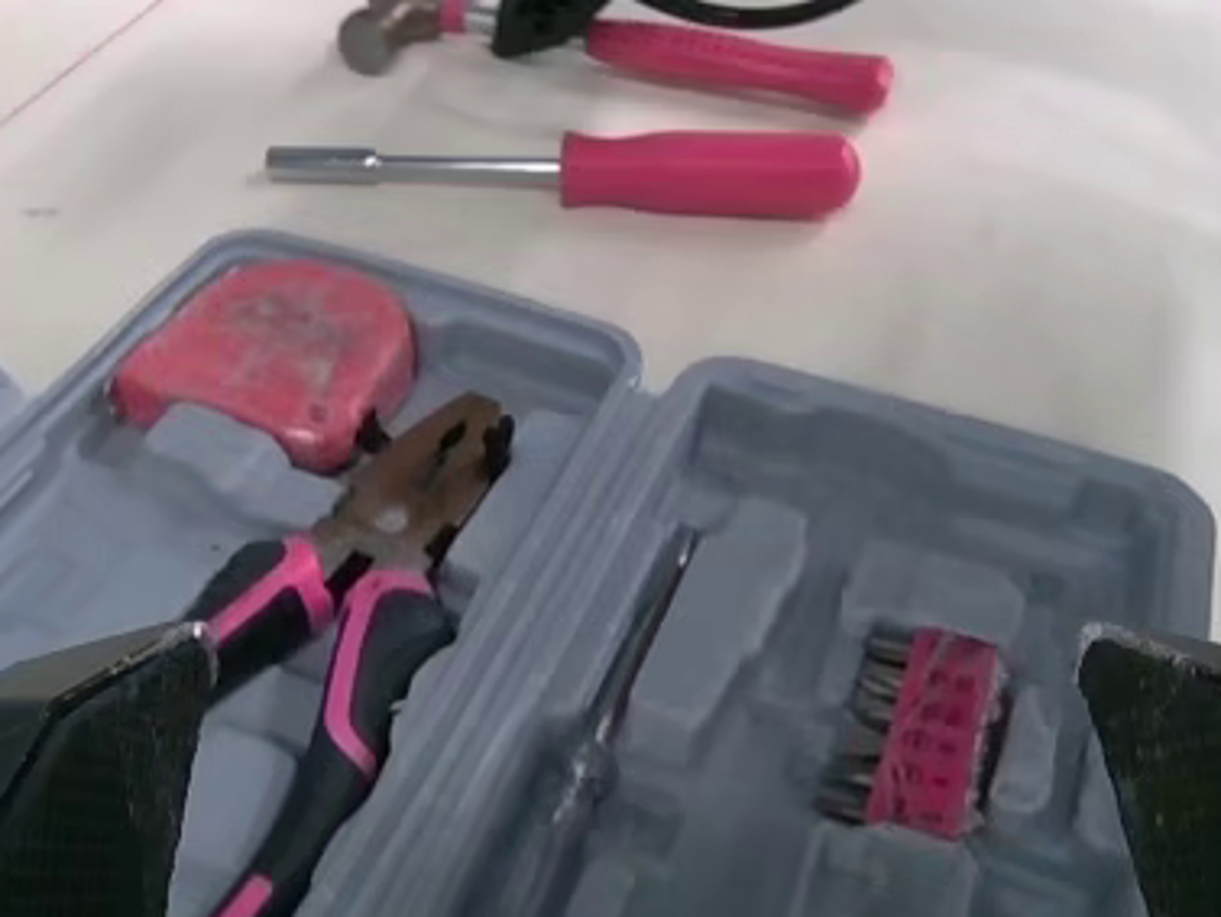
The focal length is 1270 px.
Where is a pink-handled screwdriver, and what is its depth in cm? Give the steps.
Location: (655, 173)
Opposite edges: (270, 176), (859, 176)
Apparent span = 859 - 270 = 589 px
Physical span: about 17.4 cm
Depth = focal length * physical span / apparent span = 1270 * 17.4 / 589 = 37.5 cm
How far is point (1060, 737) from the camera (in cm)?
23.4
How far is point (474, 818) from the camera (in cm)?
21.7
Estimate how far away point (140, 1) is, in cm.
48.2
